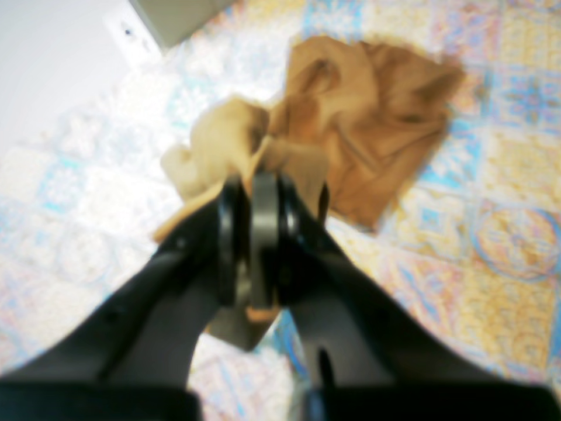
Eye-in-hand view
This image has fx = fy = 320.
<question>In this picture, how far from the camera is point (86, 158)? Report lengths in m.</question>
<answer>About 0.503 m.</answer>
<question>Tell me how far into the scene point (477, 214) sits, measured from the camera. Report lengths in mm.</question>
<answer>I'd estimate 397 mm.</answer>
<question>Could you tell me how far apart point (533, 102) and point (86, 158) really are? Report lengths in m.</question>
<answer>I'd say 0.648 m.</answer>
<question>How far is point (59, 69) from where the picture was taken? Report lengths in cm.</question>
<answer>I'd estimate 56.8 cm.</answer>
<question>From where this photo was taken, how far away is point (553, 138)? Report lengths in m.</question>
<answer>I'd say 0.408 m.</answer>
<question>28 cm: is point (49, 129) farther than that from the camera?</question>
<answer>Yes</answer>
